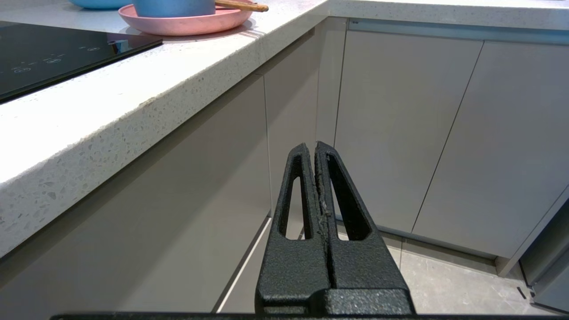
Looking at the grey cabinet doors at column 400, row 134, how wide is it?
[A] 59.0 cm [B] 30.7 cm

[B] 30.7 cm

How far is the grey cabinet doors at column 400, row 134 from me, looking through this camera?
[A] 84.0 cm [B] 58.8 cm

[A] 84.0 cm

